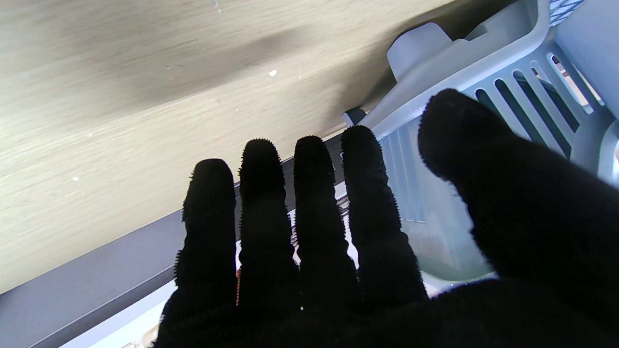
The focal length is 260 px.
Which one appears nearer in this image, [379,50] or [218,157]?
[379,50]

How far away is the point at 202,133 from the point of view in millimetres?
215

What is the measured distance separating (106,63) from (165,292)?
1.785ft

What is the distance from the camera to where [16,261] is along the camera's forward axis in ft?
0.928

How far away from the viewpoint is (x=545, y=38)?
0.726 feet

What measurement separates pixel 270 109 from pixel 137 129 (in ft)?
0.356

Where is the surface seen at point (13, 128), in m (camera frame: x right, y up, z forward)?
(-0.128, 0.019, 0.111)

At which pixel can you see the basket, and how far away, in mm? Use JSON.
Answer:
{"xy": [522, 87], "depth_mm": 213}

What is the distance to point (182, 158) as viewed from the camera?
0.244m

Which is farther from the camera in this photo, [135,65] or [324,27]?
[324,27]

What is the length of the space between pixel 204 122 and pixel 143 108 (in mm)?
55

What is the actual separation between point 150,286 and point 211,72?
1.782ft

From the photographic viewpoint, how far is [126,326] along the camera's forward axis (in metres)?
0.489

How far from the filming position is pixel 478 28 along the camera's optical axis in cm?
23.2

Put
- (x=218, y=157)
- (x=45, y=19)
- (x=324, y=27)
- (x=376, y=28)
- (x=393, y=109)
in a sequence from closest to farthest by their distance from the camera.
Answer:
(x=45, y=19), (x=324, y=27), (x=376, y=28), (x=393, y=109), (x=218, y=157)

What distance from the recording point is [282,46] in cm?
15.5

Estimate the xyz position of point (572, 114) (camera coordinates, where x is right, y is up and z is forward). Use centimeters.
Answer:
(21.3, 4.8, 21.2)

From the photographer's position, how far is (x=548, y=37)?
0.726ft
